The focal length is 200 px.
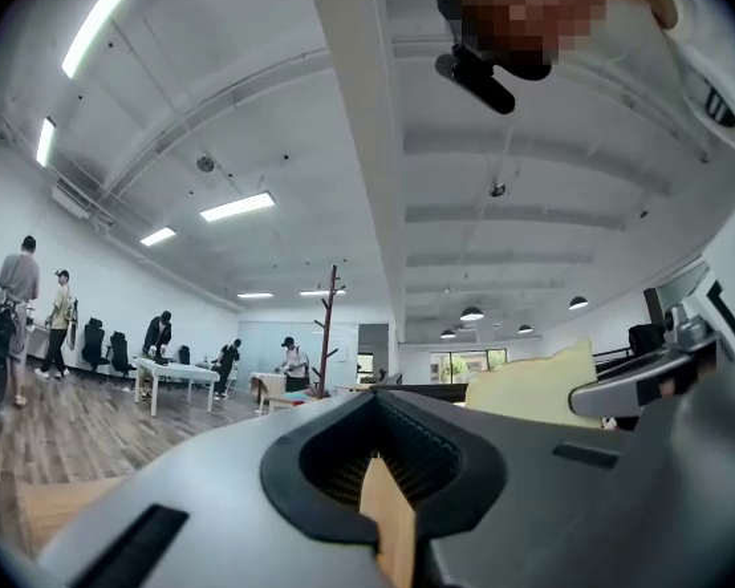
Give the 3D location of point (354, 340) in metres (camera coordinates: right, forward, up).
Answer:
(-0.379, 5.860, -1.382)

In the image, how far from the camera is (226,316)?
6.050m

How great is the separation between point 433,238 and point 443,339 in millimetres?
3403

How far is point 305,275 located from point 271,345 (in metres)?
2.460

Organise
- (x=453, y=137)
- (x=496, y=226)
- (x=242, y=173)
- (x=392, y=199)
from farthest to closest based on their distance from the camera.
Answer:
(x=496, y=226)
(x=242, y=173)
(x=453, y=137)
(x=392, y=199)

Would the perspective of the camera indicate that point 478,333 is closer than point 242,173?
No

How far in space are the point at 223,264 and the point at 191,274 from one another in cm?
96.8

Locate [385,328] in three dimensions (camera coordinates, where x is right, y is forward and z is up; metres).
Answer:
(0.532, 5.904, -1.032)

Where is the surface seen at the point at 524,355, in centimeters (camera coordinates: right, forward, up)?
(534.6, 559.2, -208.4)

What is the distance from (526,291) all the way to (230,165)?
8.084 metres

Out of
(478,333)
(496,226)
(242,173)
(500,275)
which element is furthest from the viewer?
(478,333)

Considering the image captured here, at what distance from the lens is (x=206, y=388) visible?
4790mm

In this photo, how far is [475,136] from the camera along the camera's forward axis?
2049mm

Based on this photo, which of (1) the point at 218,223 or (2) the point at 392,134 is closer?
(2) the point at 392,134

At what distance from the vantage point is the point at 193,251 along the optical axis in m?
4.504

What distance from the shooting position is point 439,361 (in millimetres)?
5630

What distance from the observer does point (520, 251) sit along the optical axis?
4329 millimetres

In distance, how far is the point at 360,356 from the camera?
224.71 inches

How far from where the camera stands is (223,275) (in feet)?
18.662

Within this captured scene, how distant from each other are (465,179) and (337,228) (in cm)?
254.9

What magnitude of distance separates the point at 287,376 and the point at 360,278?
3.529 m

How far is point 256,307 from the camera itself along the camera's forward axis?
20.801 feet

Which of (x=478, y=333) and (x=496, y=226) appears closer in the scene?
(x=496, y=226)
